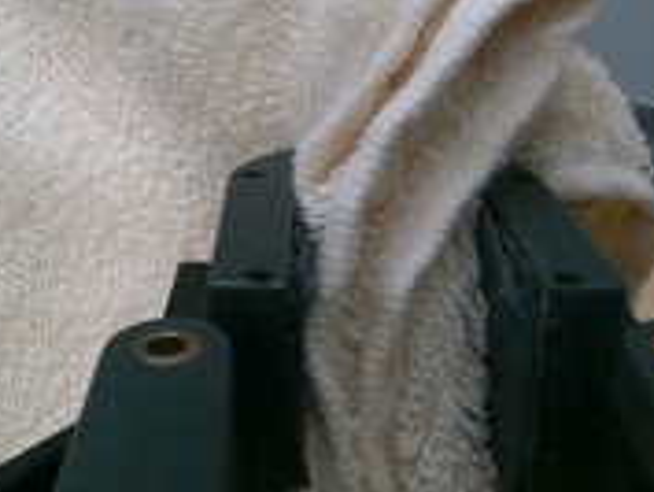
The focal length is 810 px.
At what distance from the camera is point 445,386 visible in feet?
0.296

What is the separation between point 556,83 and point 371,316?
38mm

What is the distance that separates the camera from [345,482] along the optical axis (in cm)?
8.8

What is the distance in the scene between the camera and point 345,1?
0.327 ft

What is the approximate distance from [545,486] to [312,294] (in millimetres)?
30

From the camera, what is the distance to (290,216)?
0.287ft

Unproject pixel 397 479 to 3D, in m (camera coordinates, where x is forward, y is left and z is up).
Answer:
(0.090, -0.008, -0.025)

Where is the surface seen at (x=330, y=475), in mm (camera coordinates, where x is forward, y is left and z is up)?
(89, 0, -25)

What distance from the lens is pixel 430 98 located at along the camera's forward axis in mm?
89

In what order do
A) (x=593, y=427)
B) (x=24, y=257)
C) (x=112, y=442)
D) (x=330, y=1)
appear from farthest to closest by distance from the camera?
(x=24, y=257) → (x=330, y=1) → (x=593, y=427) → (x=112, y=442)

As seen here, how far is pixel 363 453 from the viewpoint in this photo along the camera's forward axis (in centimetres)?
8.8

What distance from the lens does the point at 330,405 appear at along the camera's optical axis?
0.287 ft

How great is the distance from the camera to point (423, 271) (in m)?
0.089

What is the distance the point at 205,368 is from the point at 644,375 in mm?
37

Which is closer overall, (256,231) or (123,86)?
(256,231)

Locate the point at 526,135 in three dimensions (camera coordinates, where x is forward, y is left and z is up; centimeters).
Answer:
(10.0, -2.5, 1.4)

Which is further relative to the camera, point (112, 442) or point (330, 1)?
point (330, 1)

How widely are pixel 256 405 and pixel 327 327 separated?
12 mm

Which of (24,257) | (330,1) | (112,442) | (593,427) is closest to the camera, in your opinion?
(112,442)

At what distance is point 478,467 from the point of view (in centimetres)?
9.0

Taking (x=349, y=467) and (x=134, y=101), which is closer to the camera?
(x=349, y=467)

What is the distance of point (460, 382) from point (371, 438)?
11 millimetres

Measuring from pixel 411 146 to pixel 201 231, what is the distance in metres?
0.042
